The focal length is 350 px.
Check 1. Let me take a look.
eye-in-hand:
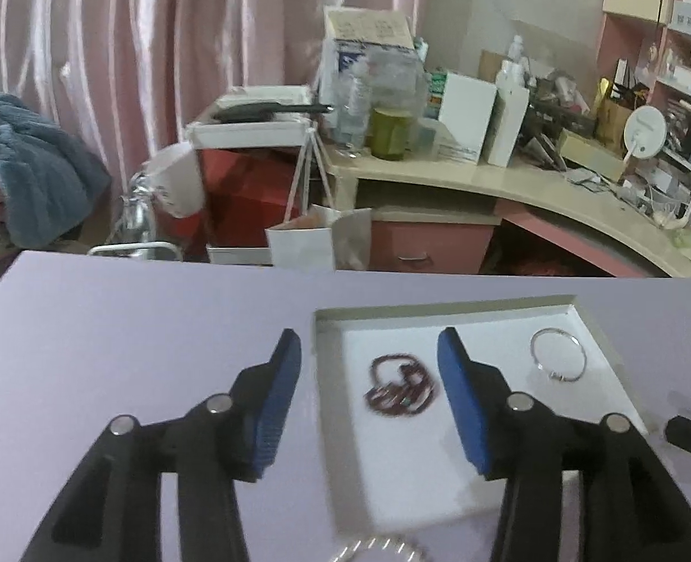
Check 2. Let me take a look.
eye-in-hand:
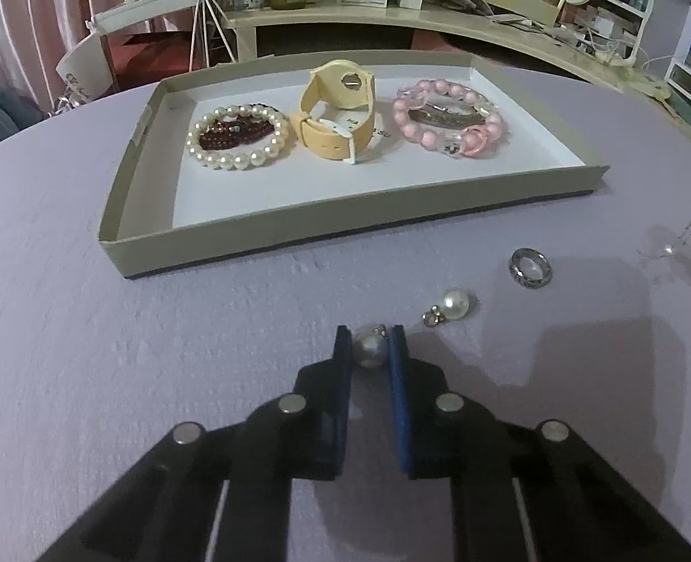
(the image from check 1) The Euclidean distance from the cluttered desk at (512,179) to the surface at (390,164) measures 29 cm.
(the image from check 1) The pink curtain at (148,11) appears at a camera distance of 54 cm.
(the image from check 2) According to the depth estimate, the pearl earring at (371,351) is 12 cm from the camera.
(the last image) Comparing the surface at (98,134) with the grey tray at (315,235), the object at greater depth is the surface at (98,134).
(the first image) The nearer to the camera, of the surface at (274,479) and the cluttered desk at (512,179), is the surface at (274,479).
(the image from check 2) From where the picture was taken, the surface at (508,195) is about 17 cm away.
